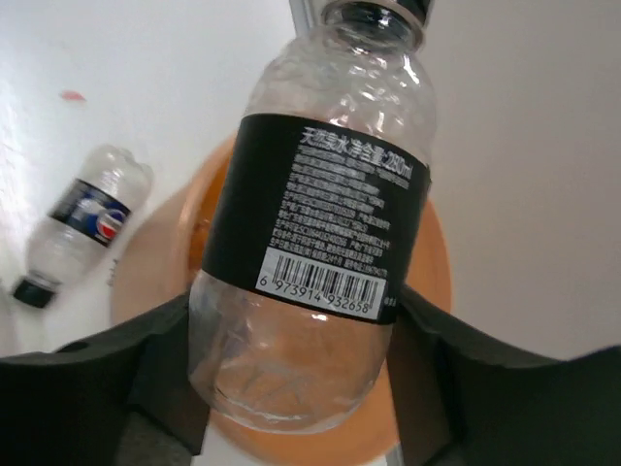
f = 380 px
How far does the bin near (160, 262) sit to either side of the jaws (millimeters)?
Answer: 81 left
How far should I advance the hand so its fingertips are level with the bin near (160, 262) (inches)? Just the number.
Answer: 1.5
